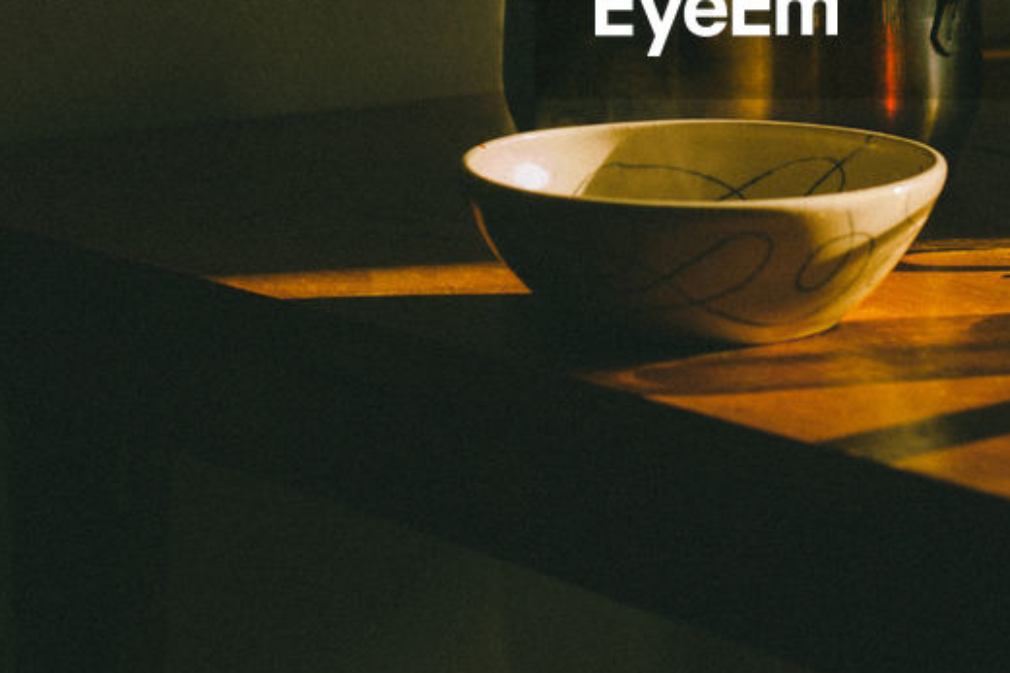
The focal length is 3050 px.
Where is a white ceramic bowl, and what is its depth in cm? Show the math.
Location: (704, 220)
Endpoints: (475, 220), (923, 224)
Span in pixels = √((923 − 475)² + (224 − 220)²) = 448 px
True span ≈ 14.5 cm
Distance from the camera = focal length × true span / span in pixels = 3050 × 14.5 / 448 = 98.7 cm
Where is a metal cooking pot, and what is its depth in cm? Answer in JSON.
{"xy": [764, 20], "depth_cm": 115.2}
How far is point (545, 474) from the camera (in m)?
0.98
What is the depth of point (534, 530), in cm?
98.4
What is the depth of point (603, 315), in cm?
99.4
